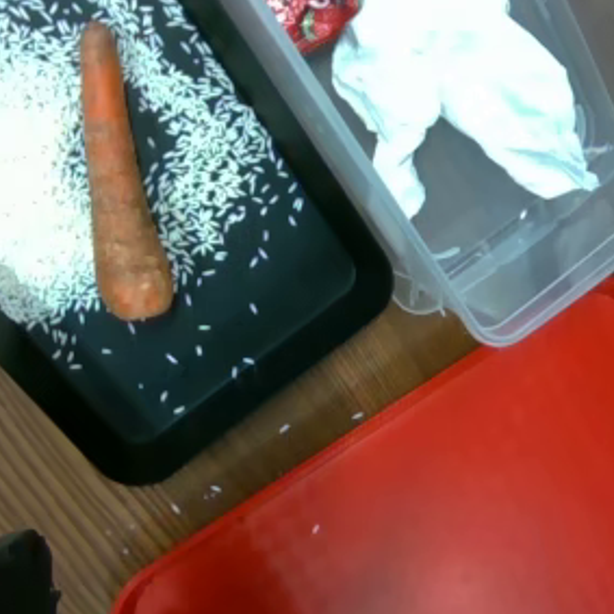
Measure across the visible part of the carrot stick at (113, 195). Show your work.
Real size: about 12.7 cm
Edge pixels: (80, 61), (144, 318)
Apparent size = sqrt((144 - 80)^2 + (318 - 61)^2) = 265 px
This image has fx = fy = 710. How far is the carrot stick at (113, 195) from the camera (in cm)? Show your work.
Depth = focal length * real size / apparent size = 710 * 12.7 / 265 = 34.0 cm
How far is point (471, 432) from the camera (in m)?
0.471
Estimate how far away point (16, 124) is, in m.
0.343
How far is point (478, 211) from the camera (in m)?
0.435
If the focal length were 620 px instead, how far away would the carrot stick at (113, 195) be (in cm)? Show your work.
Depth = focal length * real size / apparent size = 620 * 12.7 / 265 = 29.7 cm
